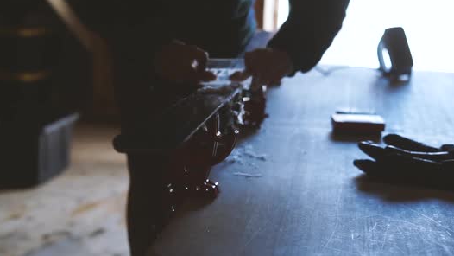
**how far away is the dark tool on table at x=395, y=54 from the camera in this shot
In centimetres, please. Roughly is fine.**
223 centimetres

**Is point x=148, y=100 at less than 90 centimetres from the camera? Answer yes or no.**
no

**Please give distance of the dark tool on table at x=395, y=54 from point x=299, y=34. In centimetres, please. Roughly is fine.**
50 centimetres

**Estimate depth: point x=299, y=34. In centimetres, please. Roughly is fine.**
183 centimetres

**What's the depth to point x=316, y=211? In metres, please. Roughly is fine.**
1.44 metres

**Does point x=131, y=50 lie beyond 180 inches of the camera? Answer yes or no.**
no

